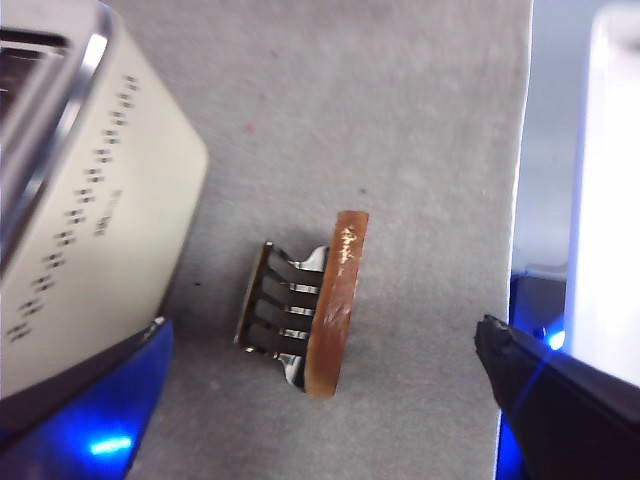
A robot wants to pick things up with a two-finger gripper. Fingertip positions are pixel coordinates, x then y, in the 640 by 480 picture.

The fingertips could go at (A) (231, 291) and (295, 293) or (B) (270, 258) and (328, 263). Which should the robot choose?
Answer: A

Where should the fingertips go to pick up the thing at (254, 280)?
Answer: [[233, 295], [292, 302]]

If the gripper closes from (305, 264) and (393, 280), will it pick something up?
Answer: Yes

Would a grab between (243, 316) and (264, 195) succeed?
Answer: No

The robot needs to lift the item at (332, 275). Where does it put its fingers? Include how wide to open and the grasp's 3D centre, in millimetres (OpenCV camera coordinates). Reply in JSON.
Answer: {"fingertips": [[316, 266], [381, 280]], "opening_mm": 41, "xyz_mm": [13, 20, 274]}

